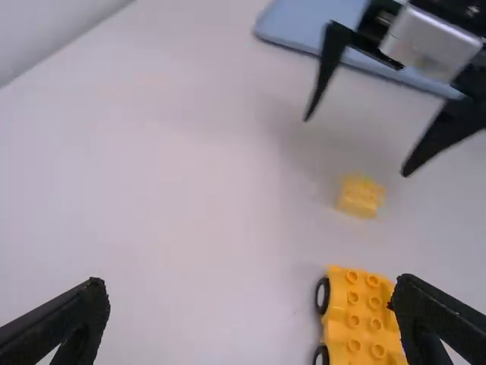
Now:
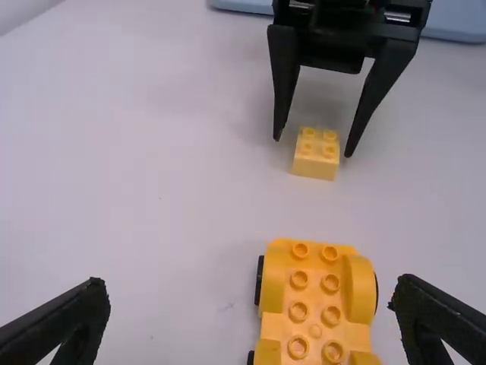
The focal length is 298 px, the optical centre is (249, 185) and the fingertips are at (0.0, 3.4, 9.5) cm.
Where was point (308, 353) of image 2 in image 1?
[360, 350]
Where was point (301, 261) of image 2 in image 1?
[353, 285]
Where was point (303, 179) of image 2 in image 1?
[347, 218]
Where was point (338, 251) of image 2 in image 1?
[378, 280]
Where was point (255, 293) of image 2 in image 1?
[315, 305]
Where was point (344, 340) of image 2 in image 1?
[384, 343]
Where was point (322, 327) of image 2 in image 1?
[369, 333]
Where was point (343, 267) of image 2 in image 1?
[382, 292]
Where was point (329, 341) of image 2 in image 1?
[374, 343]
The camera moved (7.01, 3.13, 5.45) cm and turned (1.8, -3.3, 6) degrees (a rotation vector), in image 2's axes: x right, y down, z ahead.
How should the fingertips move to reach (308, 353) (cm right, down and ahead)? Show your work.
In image 1: (360, 350)
Lens distortion: small
Corrected for the turn = (360, 350) rotated by (-1.8, 3.3, -6) degrees = (400, 353)
Parallax in x = 400 - 308 = 92 px
Pixels from centre = 400 - 249 = 151 px
Depth = (focal length * move right - pixels from centre * move ahead) / parallax = (298 * 7.01 - 151 * 5.45) / 92 = (2088.98 - 822.95) / 92 = 1266.03 / 92 = 13.8 cm
Right of the camera = (x - centre x) * depth / focal length = (308 - 249) * 13.8 / 298 = 2.7 cm
Down from the camera = (y - centre y) * depth / focal length = (353 - 185) * 13.8 / 298 = 7.8 cm
From the fingertips = (right, down, depth) - fingertips = (2.7, 7.8, 13.8) - (0.0, 3.4, 9.5) = (2.7, 4.4, 4.3) cm
Between the fingers? no
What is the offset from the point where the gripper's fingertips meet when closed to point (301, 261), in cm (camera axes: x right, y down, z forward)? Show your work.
In image 1: (353, 285)
Lens distortion: small
Corrected for the turn = (353, 285) rotated by (-1.8, 3.3, -6) degrees = (385, 285)
Parallax in x = 385 - 301 = 84 px
Pixels from centre = 385 - 249 = 136 px
Depth = (focal length * move right - pixels from centre * move ahead) / parallax = (298 * 7.01 - 136 * 5.45) / 84 = (2088.98 - 741.2) / 84 = 1347.78 / 84 = 16.0 cm
Right of the camera = (x - centre x) * depth / focal length = (301 - 249) * 16.0 / 298 = 2.8 cm
Down from the camera = (y - centre y) * depth / focal length = (261 - 185) * 16.0 / 298 = 4.1 cm
From the fingertips = (right, down, depth) - fingertips = (2.8, 4.1, 16.0) - (0.0, 3.4, 9.5) = (2.8, 0.7, 6.5) cm
Between the fingers? no
